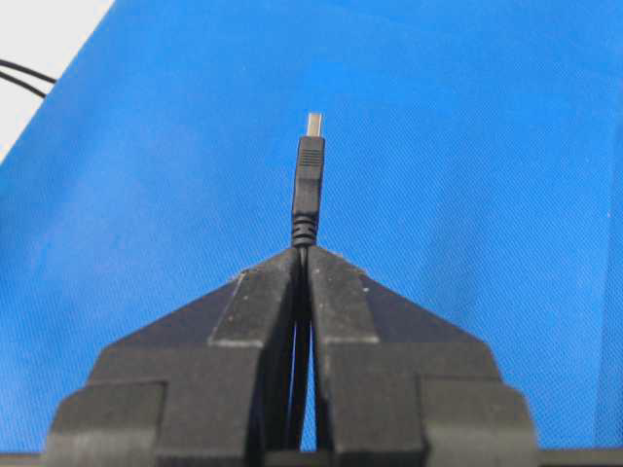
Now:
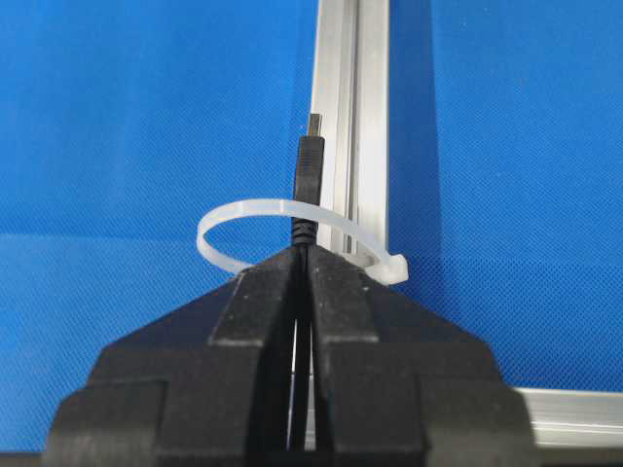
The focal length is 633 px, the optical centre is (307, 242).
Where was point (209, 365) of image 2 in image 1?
on the gripper
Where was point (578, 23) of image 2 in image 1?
out of view
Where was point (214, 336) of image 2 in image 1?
on the gripper
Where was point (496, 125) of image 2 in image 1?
out of view
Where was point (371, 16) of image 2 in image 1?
out of view
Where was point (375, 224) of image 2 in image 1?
out of view
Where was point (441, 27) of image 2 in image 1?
out of view
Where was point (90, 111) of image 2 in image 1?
out of view
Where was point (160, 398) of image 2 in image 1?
on the gripper
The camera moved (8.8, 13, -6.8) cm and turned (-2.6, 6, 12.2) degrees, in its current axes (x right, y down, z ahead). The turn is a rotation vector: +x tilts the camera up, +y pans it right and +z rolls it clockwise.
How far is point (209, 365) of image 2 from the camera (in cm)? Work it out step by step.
Same point in image 1: it moves with the camera, so can't triangulate
Depth by eye ≈ 7.5 cm
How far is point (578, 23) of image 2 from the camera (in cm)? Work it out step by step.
Same point in image 1: out of view, so can't triangulate
Depth by eye ≈ 29.3 cm
